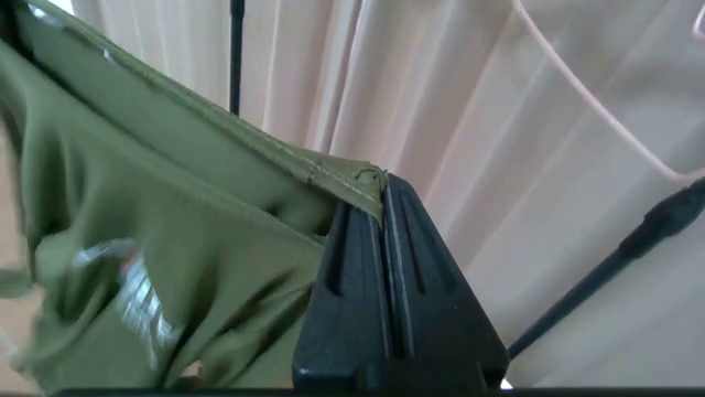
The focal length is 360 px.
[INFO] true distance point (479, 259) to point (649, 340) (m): 0.397
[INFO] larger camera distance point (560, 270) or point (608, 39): point (560, 270)
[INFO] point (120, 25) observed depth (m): 1.111
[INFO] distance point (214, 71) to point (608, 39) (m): 0.944
